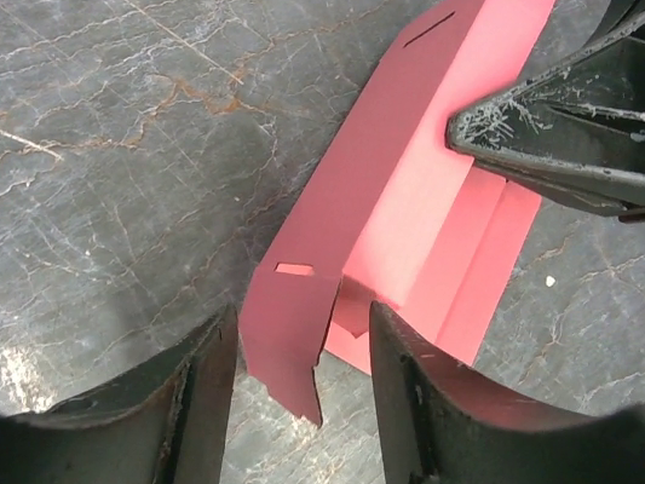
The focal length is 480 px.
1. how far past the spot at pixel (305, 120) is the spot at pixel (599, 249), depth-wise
7.3cm.
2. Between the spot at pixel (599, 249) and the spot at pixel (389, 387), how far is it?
26.1cm.
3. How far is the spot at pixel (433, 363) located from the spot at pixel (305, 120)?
17.1cm.
